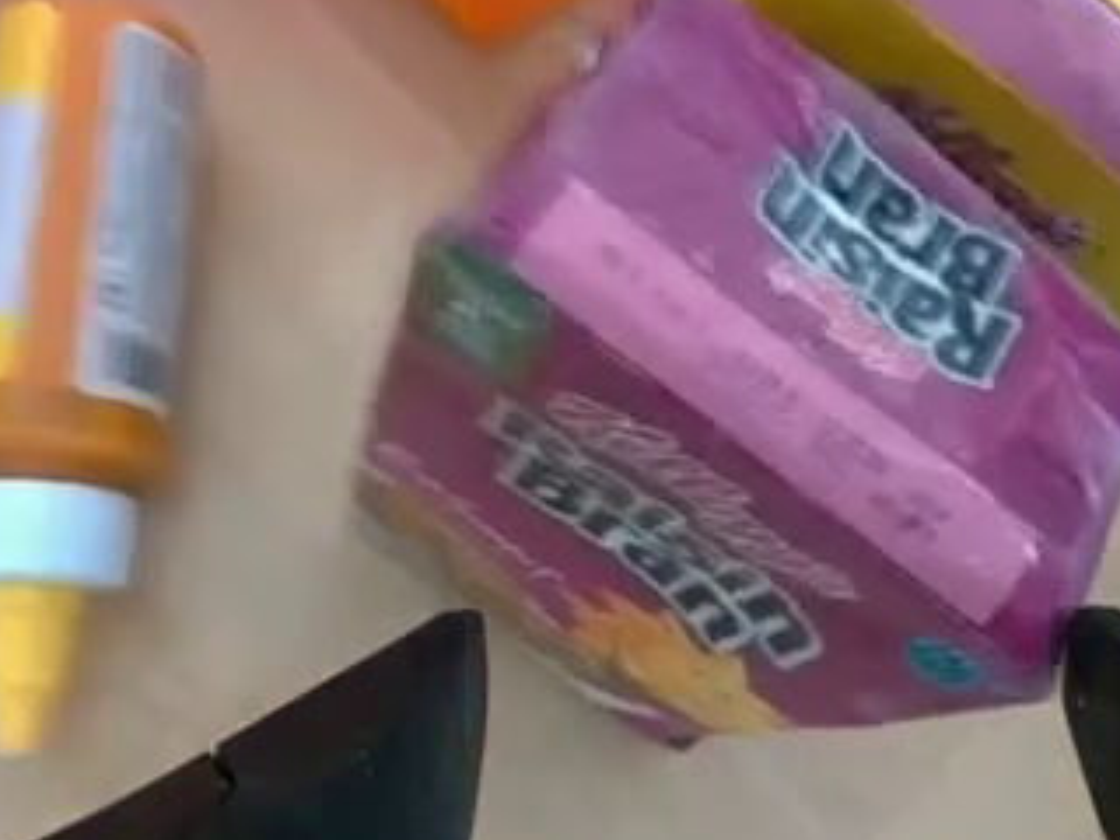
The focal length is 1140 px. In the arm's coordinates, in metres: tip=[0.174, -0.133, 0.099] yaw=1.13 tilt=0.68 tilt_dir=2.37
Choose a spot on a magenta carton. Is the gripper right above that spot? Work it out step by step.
Magenta carton: pixel (764, 404)
Going straight down, the gripper lands at: (577, 712)
Error right in the image: about -0.005 m, after correcting for the viewing angle (in raw pixels, the point is right of the landing spot)
Error up in the image: about 0.021 m
Image right, in the arm's axes = (cos(yaw), sin(yaw)) = (cos(1.13), sin(1.13)) = (0.427, 0.904)
Image up, in the arm's axes = (-sin(yaw), cos(yaw)) = (-0.904, 0.427)
Move = error right * image right + error up * image up = -0.005 * (0.427, 0.904) + 0.021 * (-0.904, 0.427) = (-0.021, 0.004) m
Goal = tip + move = (0.174, -0.133) + (-0.021, 0.004) = (0.153, -0.129) m
Length of the move = sqrt((-0.021)^2 + 0.004^2) = 0.021 m
Lined up (within 0.02 m)? 0.021 >= 0.02, so no
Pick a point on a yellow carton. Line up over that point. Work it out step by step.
Yellow carton: pixel (1114, 1)
Going straight down, the gripper lands at: (577, 712)
Error right in the image: about 0.032 m
Error up in the image: about 0.066 m
Image right, in the arm's axes = (cos(yaw), sin(yaw)) = (cos(1.13), sin(1.13)) = (0.427, 0.904)
Image up, in the arm's axes = (-sin(yaw), cos(yaw)) = (-0.904, 0.427)
Move = error right * image right + error up * image up = 0.032 * (0.427, 0.904) + 0.066 * (-0.904, 0.427) = (-0.046, 0.057) m
Goal = tip + move = (0.174, -0.133) + (-0.046, 0.057) = (0.128, -0.076) m
Length of the move = sqrt((-0.046)^2 + 0.057^2) = 0.073 m
Lined up before moving (within 0.02 m)? 0.073 >= 0.02, so no
